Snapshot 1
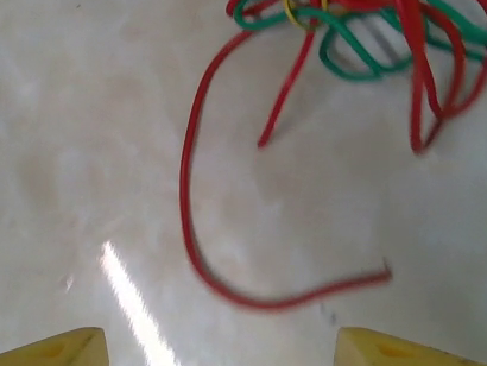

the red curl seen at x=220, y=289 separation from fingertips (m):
0.085
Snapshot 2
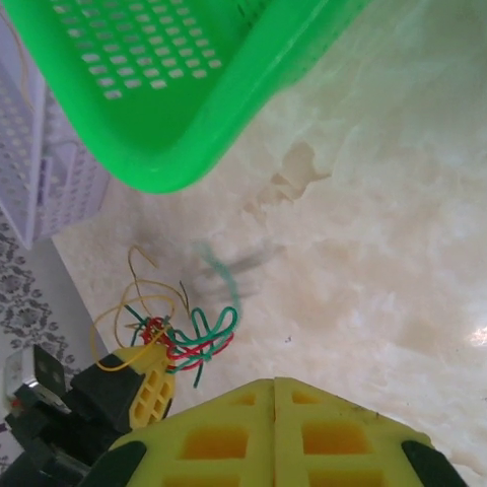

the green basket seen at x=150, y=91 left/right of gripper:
left
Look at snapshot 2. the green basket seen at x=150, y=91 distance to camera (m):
0.197
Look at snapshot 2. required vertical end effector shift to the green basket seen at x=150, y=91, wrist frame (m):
up 0.056
